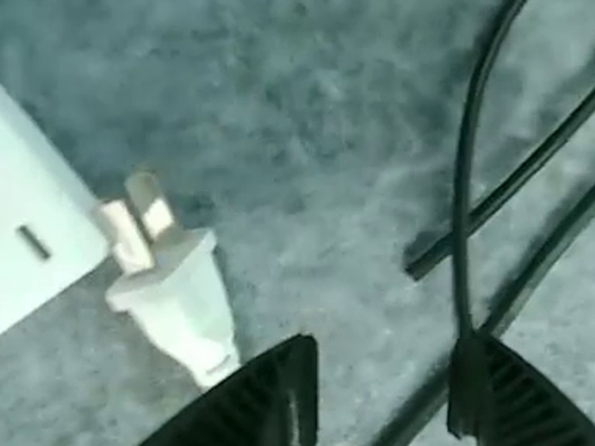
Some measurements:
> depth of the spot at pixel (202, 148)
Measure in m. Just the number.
0.144
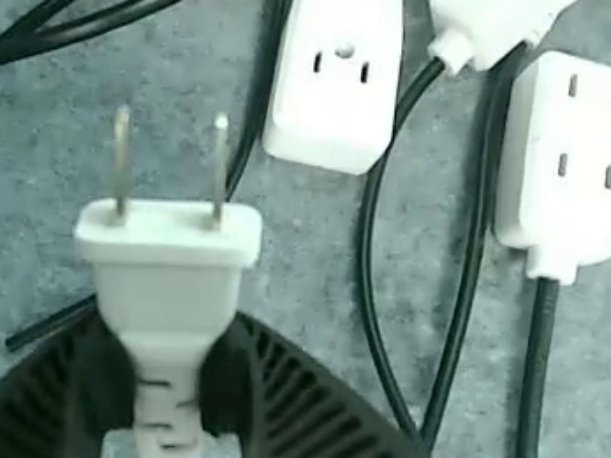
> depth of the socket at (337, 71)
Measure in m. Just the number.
0.196
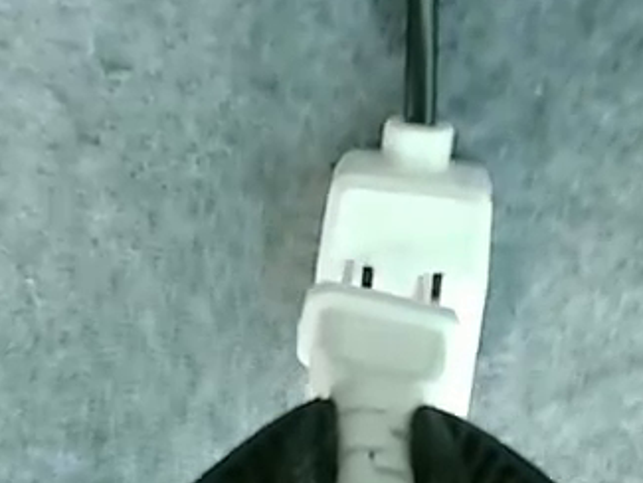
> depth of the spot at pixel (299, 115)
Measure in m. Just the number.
0.160
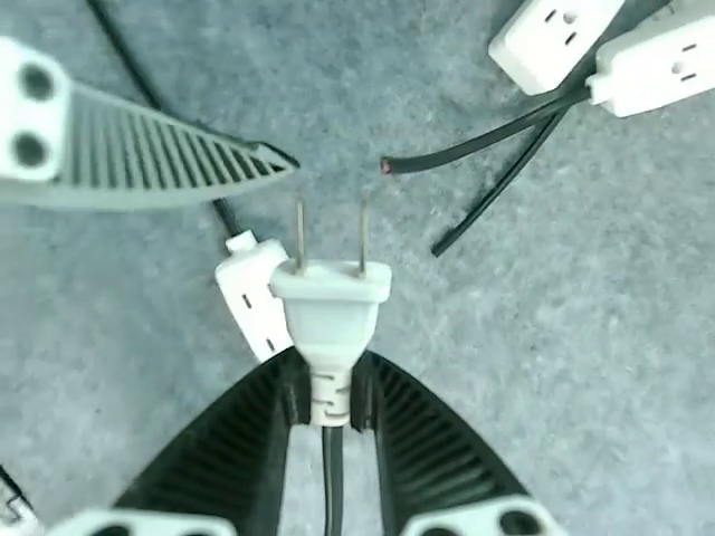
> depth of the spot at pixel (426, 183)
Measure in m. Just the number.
0.221
